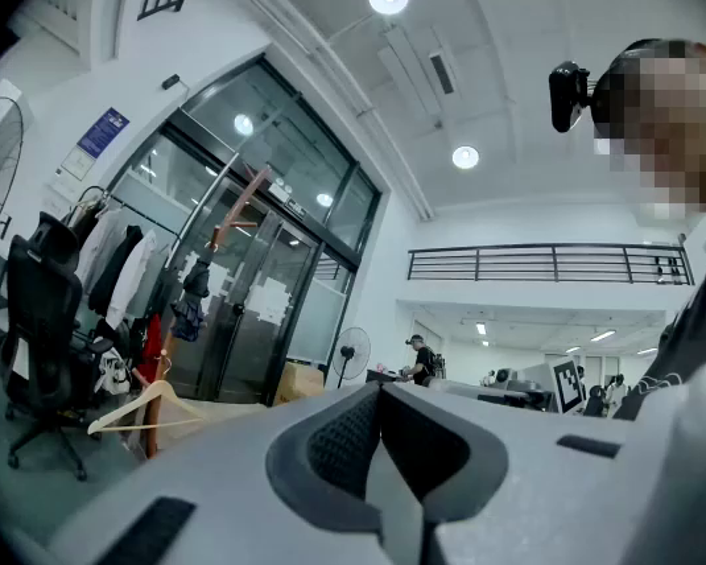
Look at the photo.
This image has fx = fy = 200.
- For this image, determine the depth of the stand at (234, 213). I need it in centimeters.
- Roughly 62 cm from the viewpoint.
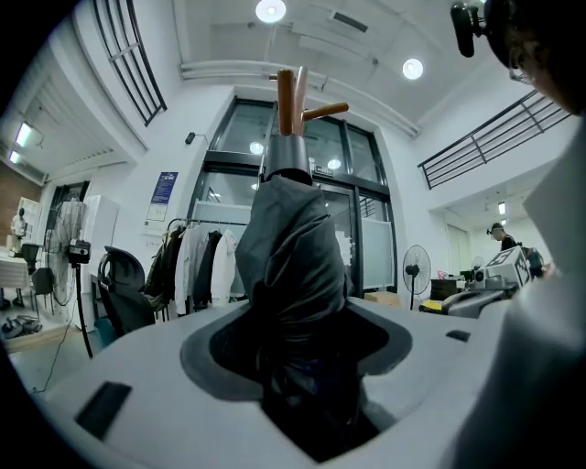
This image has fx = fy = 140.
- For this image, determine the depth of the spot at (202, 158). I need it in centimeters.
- Roughly 163 cm from the viewpoint.
